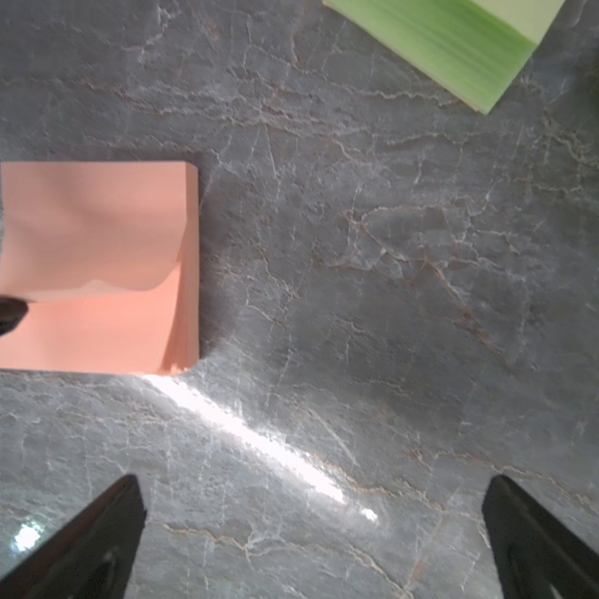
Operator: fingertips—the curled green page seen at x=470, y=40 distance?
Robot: 14.0 centimetres
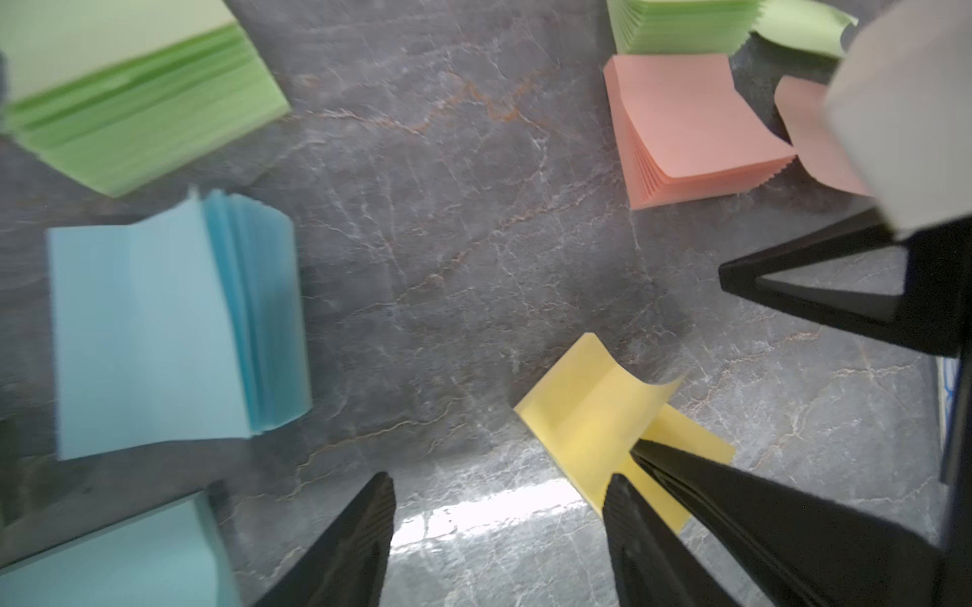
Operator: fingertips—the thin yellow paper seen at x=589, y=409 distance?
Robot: 7.7 centimetres
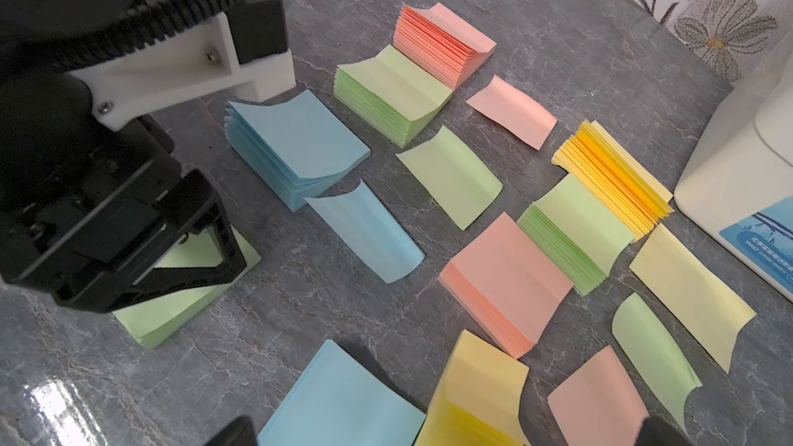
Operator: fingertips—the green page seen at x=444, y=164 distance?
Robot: 26.6 centimetres
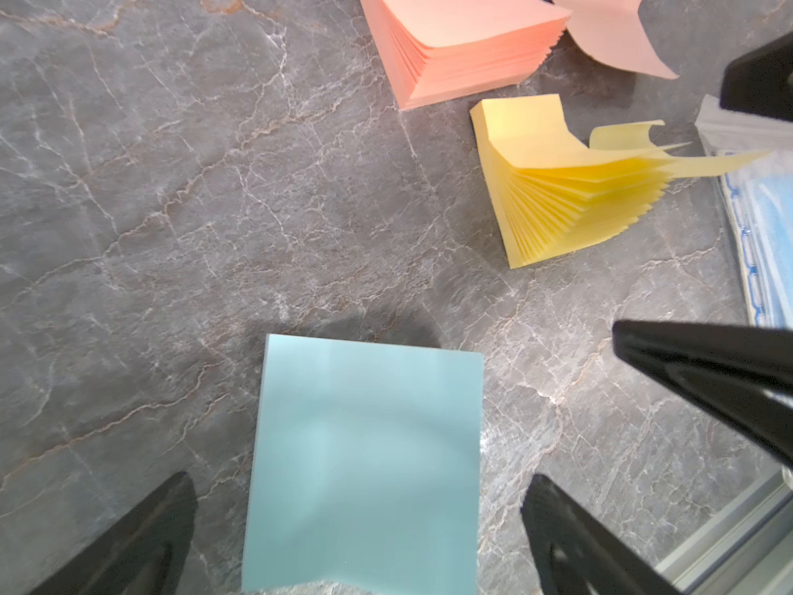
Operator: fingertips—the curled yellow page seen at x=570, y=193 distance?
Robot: 13.2 centimetres
